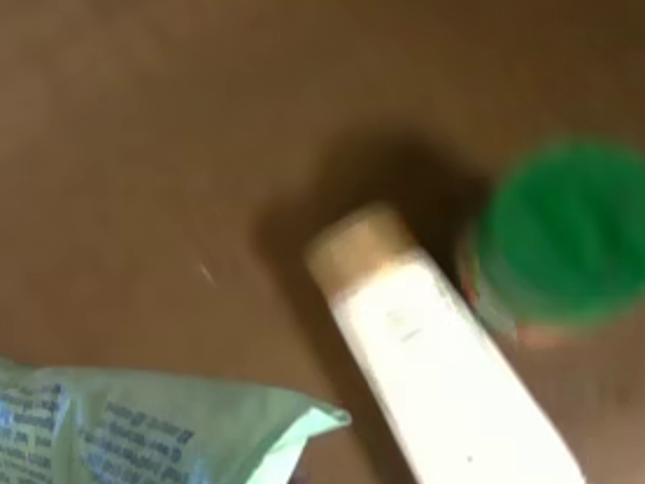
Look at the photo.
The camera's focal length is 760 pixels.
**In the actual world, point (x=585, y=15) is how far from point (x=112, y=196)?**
10.0 in

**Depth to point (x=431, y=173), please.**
15.3 in

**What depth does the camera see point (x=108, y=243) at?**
14.6 in

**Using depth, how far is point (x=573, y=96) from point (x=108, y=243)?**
9.4 in

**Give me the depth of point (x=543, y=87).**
15.9 in

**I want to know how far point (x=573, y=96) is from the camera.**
15.9 in

